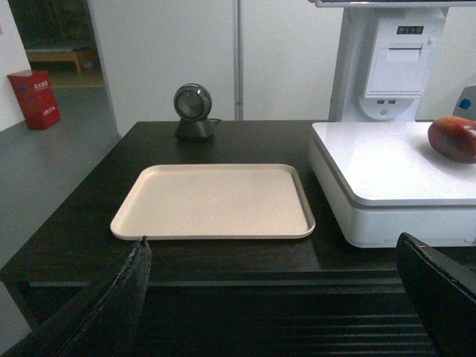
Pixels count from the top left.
1. What direction, left or right, puts the gripper in line with the mango? Use a full sentence.
To grasp the mango, the jaws have to slide right.
2. Identify whether the tray at (242, 201) is left or right of the gripper in the image. Use a full sentence.
The tray at (242, 201) is positioned to the gripper's left.
3. How far from the camera would you say the tray at (242, 201) is, in cm? Use a full sentence.
Seen from the camera, the tray at (242, 201) lies at a depth of 51.1cm.
4. After a 60cm push forward along its pointing axis, is the end effector still shy of the mango?
No.
